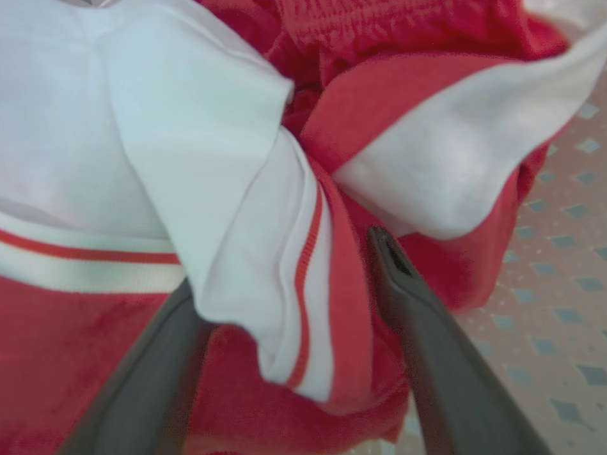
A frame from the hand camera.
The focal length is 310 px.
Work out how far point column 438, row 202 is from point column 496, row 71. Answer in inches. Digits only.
1.3

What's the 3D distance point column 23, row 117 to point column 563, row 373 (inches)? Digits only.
6.9

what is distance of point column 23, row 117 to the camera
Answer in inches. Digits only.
3.2

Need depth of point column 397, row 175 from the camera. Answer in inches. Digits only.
3.4

